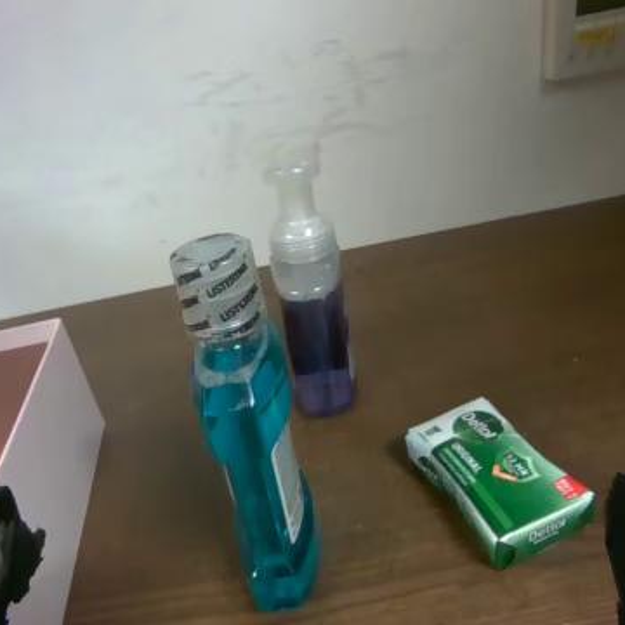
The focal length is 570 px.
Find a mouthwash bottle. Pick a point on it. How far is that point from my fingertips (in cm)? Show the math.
Where the fingertips would meet: at (288, 517), depth ≈ 9.5 cm
Mouthwash bottle: at (238, 372), depth ≈ 21.3 cm
Ahead = object depth - fingertip depth = 21.3 - 9.5 = 11.8 cm
Right of the fingertips ≈ -1.9 cm
Down from the fingertips ≈ -1.2 cm
Straight-line distance = √(ahead² + right² + down²) = √(11.8² + (-1.9)² + (-1.2)²) = 12.0 cm
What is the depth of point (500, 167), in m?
0.59
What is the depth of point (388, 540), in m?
0.29
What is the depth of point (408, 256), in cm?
58.8
